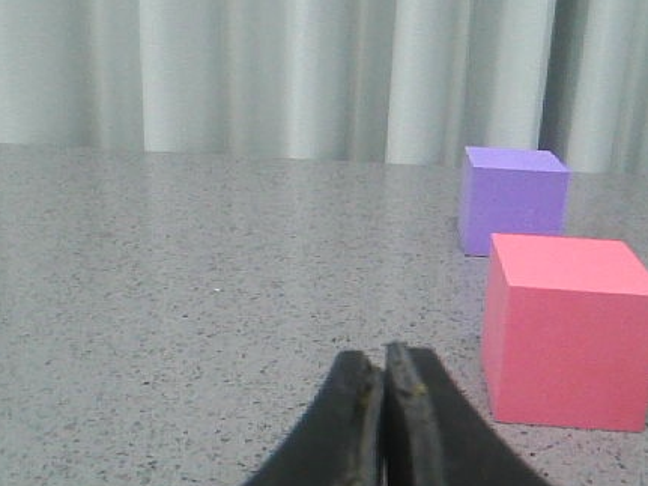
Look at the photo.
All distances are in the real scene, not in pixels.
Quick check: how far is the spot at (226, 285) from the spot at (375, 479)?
332 millimetres

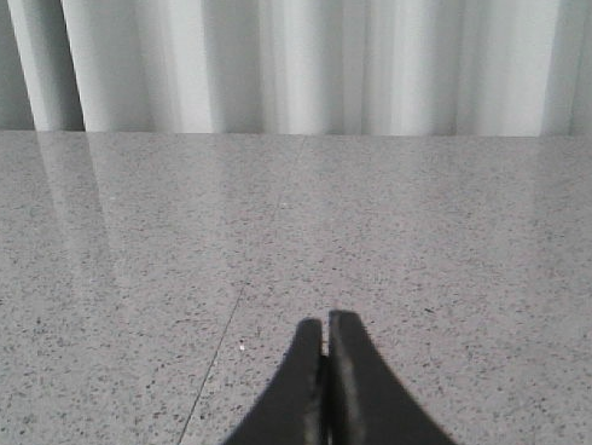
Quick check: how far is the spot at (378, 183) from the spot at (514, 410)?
302 millimetres

